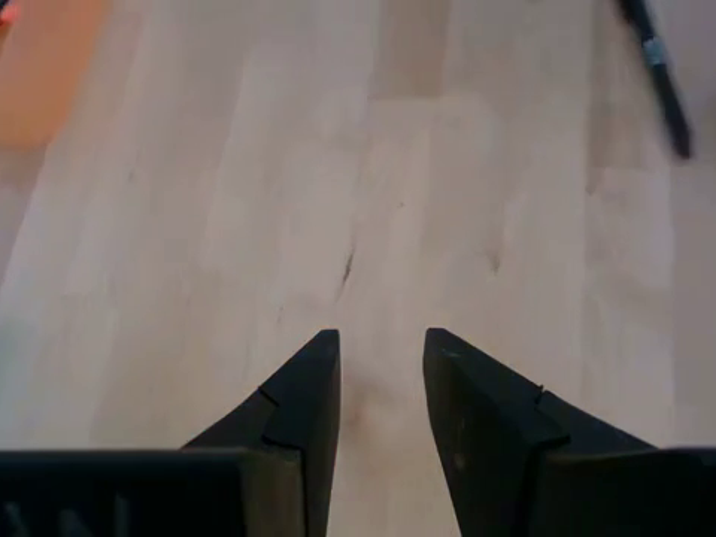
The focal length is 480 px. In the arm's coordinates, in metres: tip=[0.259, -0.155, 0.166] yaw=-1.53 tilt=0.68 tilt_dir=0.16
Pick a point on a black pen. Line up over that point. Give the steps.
Black pen: pixel (654, 52)
Going straight down, the gripper lands at: (383, 406)
Error right in the image ≈ 0.179 m
Error up in the image ≈ 0.214 m
Image right, in the arm's axes = (cos(yaw), sin(yaw)) = (cos(-1.53), sin(-1.53)) = (0.041, -0.999)
Image up, in the arm's axes = (-sin(yaw), cos(yaw)) = (0.999, 0.041)
Move = error right * image right + error up * image up = 0.179 * (0.041, -0.999) + 0.214 * (0.999, 0.041) = (0.221, -0.170) m
Target = tip + move = (0.259, -0.155) + (0.221, -0.170) = (0.480, -0.325) m
Length of the move = sqrt(0.221^2 + (-0.170)^2) = 0.279 m
Lined up before moving (within 0.02 m)? 0.279 >= 0.02, so no
